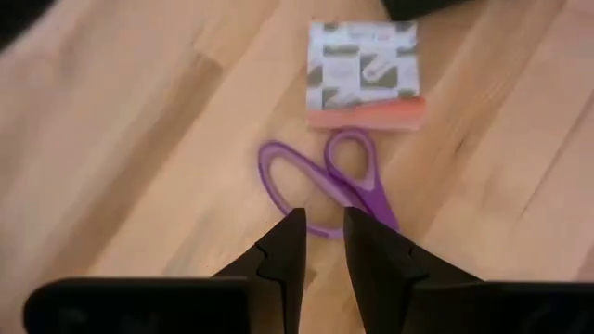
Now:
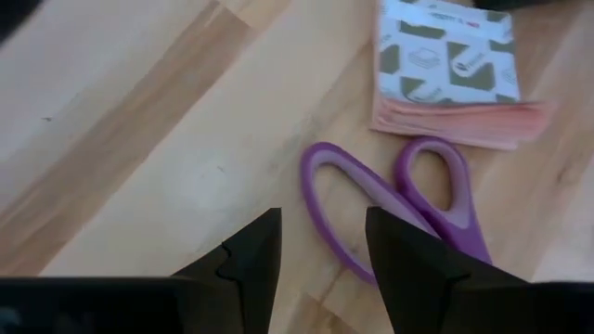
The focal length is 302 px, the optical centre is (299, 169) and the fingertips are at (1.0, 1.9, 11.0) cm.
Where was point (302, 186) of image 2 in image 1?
[259, 172]
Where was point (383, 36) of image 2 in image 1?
[311, 60]
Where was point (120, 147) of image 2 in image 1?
[149, 160]
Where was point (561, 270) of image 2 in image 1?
[455, 218]
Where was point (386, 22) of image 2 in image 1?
[313, 49]
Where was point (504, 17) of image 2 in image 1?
[411, 26]
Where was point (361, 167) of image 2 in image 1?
[297, 156]
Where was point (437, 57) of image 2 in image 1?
[351, 69]
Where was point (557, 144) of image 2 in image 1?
[457, 121]
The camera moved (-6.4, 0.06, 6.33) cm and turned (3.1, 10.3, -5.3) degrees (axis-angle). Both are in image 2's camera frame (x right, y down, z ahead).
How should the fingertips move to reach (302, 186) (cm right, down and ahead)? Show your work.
Same point in image 1: (259, 172)
Lens distortion: small
Without the rotation = (259, 172) rotated by (-3.1, -10.3, 5.3) degrees = (201, 182)
Disparity in x = 201 − 302 = -101 px
Pixels from centre = 201 − 299 = -98 px
Depth = (focal length × move right − pixels from centre × move ahead) ÷ disparity = (302 × (-6.4) − (-98) × 6.33) ÷ (-101) = (-1932.8 − (-620.34)) ÷ (-101) = -1312.46 ÷ (-101) = 13.0 cm
Right of the camera = (x − centre x) × depth ÷ focal length = (302 − 299) × 13.0 ÷ 302 = 0.1 cm
Down from the camera = (y − centre y) × depth ÷ focal length = (186 − 169) × 13.0 ÷ 302 = 0.7 cm
From the fingertips = (right, down, depth) − fingertips = (0.1, 0.7, 13.0) − (1.0, 1.9, 11.0) = (-0.9, -1.2, 2.0) cm
Is that point where the fingertips would close? no
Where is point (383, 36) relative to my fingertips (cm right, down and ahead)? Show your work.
Same point in image 1: (311, 60)
Lens distortion: small
Without the rotation = (311, 60) rotated by (-3.1, -10.3, 5.3) degrees = (266, 77)
Disparity in x = 266 − 383 = -117 px
Pixels from centre = 266 − 299 = -33 px
Depth = (focal length × move right − pixels from centre × move ahead) ÷ disparity = (302 × (-6.4) − (-33) × 6.33) ÷ (-117) = (-1932.8 − (-208.89)) ÷ (-117) = -1723.91 ÷ (-117) = 14.7 cm
Right of the camera = (x − centre x) × depth ÷ focal length = (383 − 299) × 14.7 ÷ 302 = 4.1 cm
Down from the camera = (y − centre y) × depth ÷ focal length = (36 − 169) × 14.7 ÷ 302 = -6.5 cm
From the fingertips = (right, down, depth) − fingertips = (4.1, -6.5, 14.7) − (1.0, 1.9, 11.0) = (3.1, -8.4, 3.7) cm
Is that point where the fingertips would close? no
